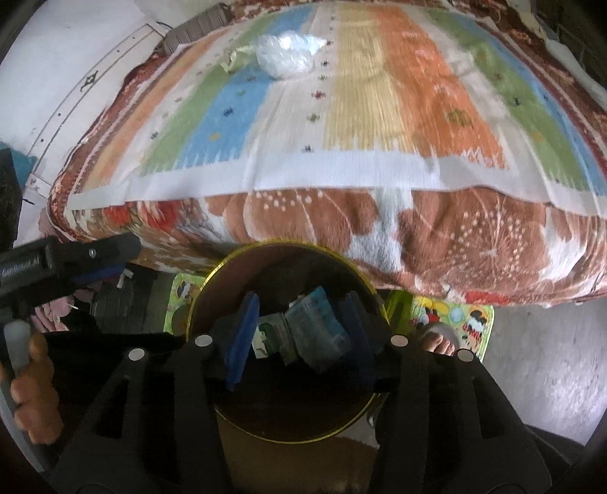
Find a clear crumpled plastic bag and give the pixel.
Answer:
(288, 53)

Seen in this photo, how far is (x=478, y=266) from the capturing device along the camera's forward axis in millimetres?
203

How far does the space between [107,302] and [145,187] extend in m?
0.673

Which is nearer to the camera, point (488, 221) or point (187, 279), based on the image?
point (488, 221)

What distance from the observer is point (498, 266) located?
7.47 inches

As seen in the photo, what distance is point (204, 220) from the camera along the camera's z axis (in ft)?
0.910

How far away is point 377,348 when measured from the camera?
7.1 cm

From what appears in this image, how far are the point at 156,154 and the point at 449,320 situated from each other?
0.649m

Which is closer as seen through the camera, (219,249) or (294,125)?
(294,125)

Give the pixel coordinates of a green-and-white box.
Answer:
[267,336]

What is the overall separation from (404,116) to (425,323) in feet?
1.274

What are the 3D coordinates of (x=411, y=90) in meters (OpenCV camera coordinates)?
(0.155, -0.211, 0.252)

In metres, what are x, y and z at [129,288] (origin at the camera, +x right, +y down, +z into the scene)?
(-0.689, 0.190, 0.735)

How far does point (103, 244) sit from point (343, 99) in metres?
0.301

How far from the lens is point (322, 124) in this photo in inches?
9.74

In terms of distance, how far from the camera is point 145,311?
0.848 metres

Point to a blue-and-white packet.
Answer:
(318, 330)

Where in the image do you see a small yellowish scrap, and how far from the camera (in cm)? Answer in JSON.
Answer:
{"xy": [235, 57], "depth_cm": 36.3}

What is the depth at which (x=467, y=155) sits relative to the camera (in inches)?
7.59

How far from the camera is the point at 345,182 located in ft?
0.714

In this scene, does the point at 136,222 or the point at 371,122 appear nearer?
the point at 371,122
